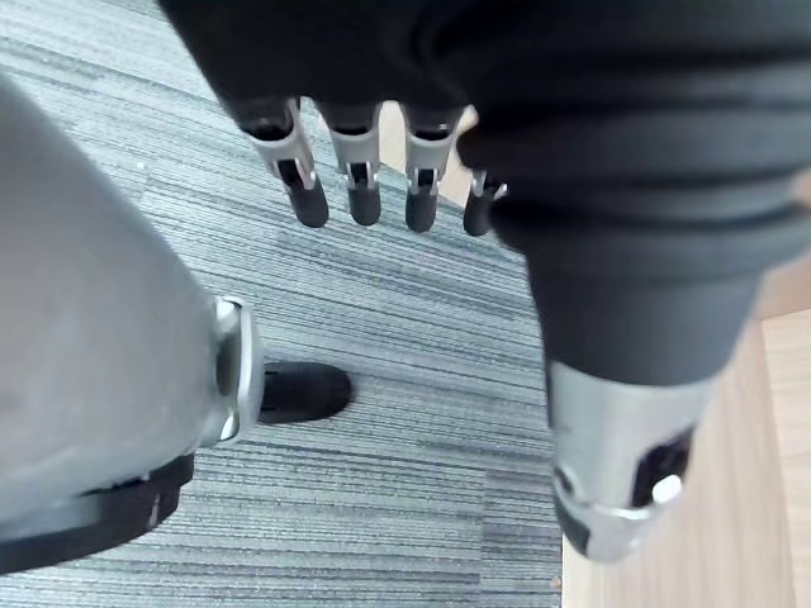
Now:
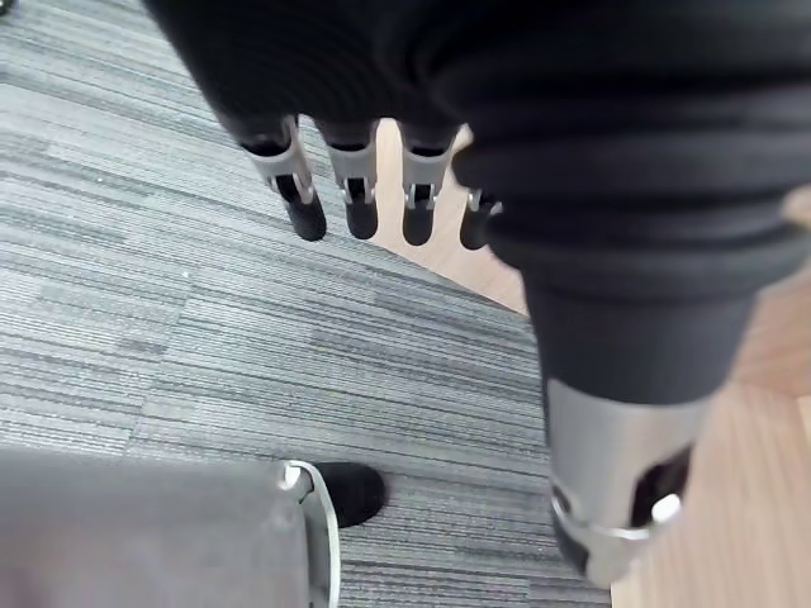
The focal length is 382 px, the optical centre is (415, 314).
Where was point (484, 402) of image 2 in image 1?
[453, 312]
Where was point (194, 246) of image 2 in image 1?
[149, 136]
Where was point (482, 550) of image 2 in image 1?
[443, 444]
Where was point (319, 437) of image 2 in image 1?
[286, 337]
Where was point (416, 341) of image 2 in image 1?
[387, 250]
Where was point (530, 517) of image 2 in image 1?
[491, 418]
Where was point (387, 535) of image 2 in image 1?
[353, 428]
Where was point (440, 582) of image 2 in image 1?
[402, 470]
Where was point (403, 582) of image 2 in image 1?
[367, 468]
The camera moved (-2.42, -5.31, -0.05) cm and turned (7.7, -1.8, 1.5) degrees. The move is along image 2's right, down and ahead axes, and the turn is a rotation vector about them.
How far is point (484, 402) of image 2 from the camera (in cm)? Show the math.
Match in image 1: (453, 312)
Lens distortion: small
Without the rotation = (453, 312) rotated by (-7.7, 1.8, -1.5) degrees = (466, 363)
Parallax in y = 363 − 402 = -39 px
Pixels from centre = 363 − 314 = 49 px
Depth = (focal length × move down − pixels from centre × move ahead) / parallax = (382 × (-5.31) − 49 × (-0.05)) / (-39) = (-2028.42 − (-2.45)) / (-39) = -2025.97 / (-39) = 51.9 cm
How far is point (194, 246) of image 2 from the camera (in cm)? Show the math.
Match in image 1: (149, 136)
Lens distortion: small
Without the rotation = (149, 136) rotated by (-7.7, 1.8, -1.5) degrees = (175, 204)
Parallax in y = 204 − 246 = -42 px
Pixels from centre = 204 − 314 = -110 px
Depth = (focal length × move down − pixels from centre × move ahead) / parallax = (382 × (-5.31) − (-110) × (-0.05)) / (-42) = (-2028.42 − 5.5) / (-42) = -2033.92 / (-42) = 48.4 cm
